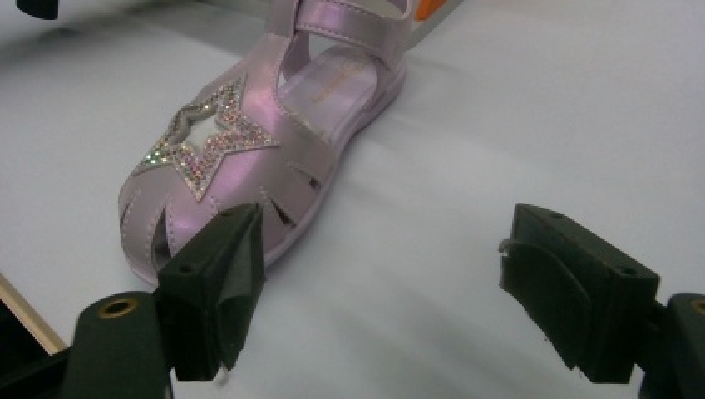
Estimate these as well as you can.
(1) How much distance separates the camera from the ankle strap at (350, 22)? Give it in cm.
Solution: Roughly 14.3 centimetres from the viewpoint.
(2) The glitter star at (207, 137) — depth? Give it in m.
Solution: 0.122 metres.
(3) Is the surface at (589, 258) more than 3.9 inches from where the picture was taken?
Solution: No
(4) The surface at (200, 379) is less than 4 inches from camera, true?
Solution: Yes
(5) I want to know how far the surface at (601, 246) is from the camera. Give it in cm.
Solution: Close to 7.2 centimetres.
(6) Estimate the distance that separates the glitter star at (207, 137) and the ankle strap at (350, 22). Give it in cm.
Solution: I'd say 7.2 centimetres.
